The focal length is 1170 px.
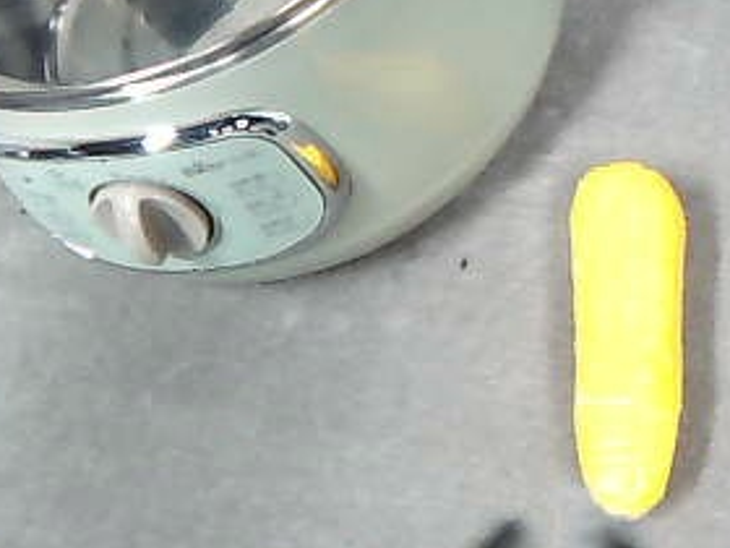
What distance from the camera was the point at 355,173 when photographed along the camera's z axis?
0.424 m

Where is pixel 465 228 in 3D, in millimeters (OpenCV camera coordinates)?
(40, -19, 476)

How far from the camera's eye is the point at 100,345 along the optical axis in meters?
0.512

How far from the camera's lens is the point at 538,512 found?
16.06 inches

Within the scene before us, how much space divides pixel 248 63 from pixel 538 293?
0.472 ft

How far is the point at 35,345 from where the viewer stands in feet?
1.721

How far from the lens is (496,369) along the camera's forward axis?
0.441 m

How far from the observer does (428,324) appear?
1.511 ft

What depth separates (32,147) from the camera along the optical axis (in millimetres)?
412

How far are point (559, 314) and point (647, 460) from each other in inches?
3.36

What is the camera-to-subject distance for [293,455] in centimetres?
45.5

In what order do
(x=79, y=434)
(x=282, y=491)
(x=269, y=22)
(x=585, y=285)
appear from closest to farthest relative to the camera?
(x=269, y=22) < (x=585, y=285) < (x=282, y=491) < (x=79, y=434)

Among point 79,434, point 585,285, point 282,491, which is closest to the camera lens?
point 585,285

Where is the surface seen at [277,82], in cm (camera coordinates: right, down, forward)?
(-2.7, -6.0, 38.3)

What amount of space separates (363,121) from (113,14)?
6.71 inches

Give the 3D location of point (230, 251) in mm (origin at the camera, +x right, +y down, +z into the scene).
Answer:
(-47, -8, 438)

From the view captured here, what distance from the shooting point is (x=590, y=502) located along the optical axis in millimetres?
402

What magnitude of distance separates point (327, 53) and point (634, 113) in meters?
0.151

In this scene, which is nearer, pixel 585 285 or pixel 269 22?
pixel 269 22

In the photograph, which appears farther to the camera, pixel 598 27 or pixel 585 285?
pixel 598 27

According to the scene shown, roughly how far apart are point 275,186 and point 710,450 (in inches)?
6.90

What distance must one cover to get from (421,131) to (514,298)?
7.6 cm

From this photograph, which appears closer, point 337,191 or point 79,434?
point 337,191
